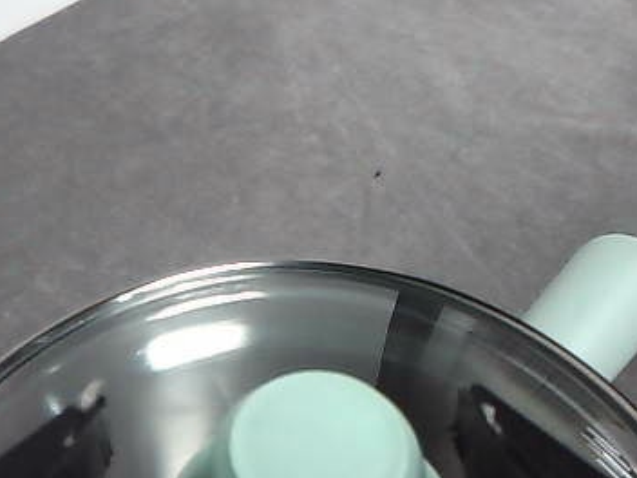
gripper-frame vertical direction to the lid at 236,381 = Down.
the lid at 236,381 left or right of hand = Left.
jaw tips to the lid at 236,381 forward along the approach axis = 7 cm.
